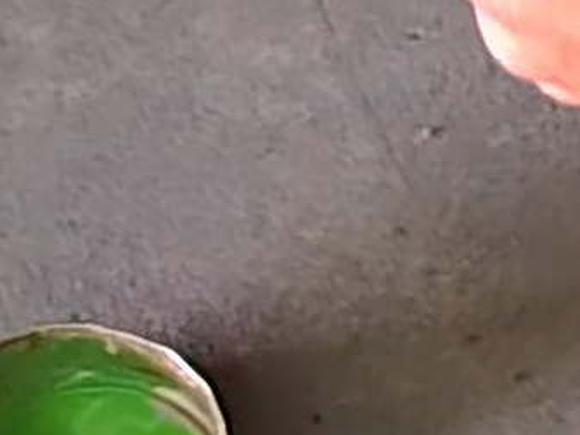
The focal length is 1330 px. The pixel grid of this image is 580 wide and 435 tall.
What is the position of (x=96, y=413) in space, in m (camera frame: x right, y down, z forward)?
(-0.072, 0.073, 0.494)

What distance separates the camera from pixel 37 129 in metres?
0.552

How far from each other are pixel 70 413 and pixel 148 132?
4.85 inches

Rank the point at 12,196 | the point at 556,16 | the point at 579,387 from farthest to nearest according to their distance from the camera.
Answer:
the point at 12,196 → the point at 579,387 → the point at 556,16

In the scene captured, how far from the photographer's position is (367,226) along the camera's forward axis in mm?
526

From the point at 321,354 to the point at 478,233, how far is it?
81mm

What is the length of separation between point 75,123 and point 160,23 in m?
0.060

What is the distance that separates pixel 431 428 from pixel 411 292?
57 mm

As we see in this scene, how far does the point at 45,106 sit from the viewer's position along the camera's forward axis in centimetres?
55.7

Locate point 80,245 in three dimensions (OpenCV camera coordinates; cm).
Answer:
(-8.2, 1.1, 52.5)

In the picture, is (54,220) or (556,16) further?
(54,220)

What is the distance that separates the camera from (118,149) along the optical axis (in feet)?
1.791

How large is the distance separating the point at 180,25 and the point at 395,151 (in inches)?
4.35

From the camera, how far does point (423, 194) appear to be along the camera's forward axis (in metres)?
0.532

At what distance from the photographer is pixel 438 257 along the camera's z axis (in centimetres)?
51.8

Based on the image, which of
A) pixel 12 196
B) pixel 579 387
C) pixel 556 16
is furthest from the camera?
pixel 12 196

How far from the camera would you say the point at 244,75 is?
1.831ft

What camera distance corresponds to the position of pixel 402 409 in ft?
1.603

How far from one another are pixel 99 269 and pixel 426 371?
0.133 metres

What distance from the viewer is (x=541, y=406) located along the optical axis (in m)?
0.485

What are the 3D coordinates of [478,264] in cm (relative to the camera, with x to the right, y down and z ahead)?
(7.4, 1.8, 51.6)

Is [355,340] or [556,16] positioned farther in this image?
[355,340]
